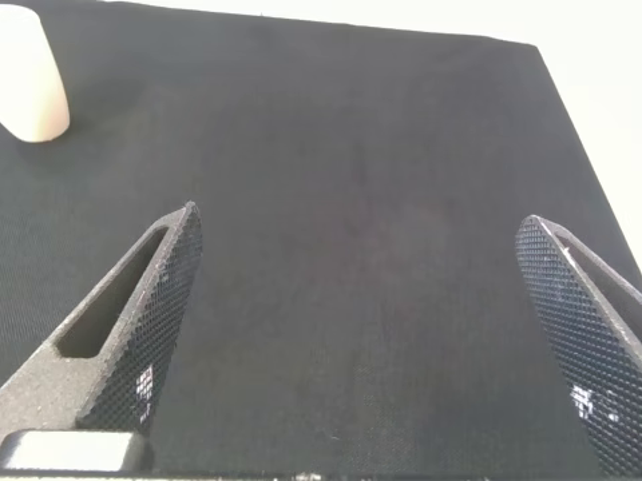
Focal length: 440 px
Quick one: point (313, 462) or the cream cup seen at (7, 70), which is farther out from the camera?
cream cup seen at (7, 70)
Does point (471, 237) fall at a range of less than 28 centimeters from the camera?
No.
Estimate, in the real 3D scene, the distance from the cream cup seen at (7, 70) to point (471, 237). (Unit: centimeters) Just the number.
42.7
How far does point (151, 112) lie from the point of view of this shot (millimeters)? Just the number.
476
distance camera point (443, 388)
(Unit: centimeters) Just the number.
30.9
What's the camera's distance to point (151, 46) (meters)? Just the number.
0.564
